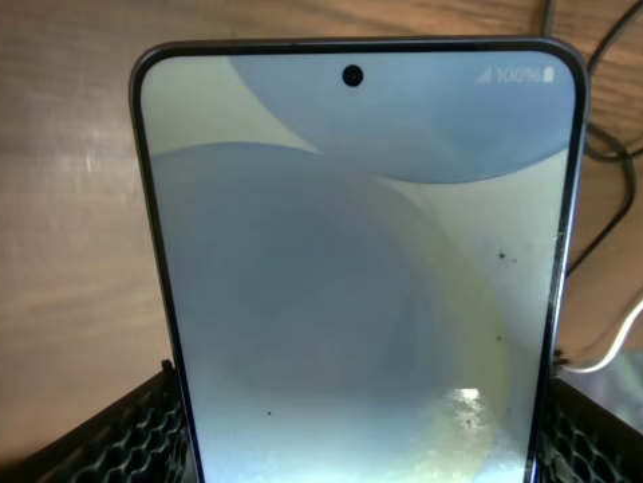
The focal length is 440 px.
the phone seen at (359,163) separation from fingertips ... 5.1 cm
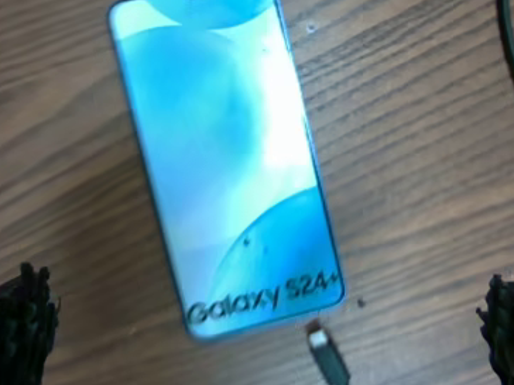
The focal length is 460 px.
the phone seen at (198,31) separation from fingertips ... 13.7 cm
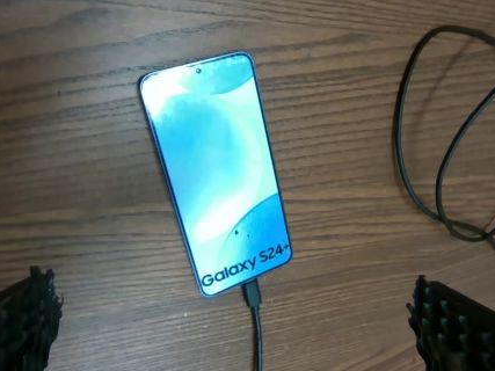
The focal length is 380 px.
the phone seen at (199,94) separation from fingertips ... 16.3 cm
